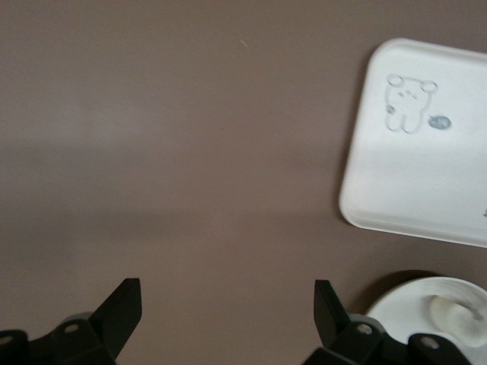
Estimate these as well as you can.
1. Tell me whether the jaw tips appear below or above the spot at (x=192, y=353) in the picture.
above
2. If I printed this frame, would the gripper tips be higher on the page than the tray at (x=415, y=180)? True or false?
false
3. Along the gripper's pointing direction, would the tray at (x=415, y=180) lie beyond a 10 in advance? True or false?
false
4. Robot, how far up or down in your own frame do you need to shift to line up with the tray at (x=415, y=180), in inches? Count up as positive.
2.0
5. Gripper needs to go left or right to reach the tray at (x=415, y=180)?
right
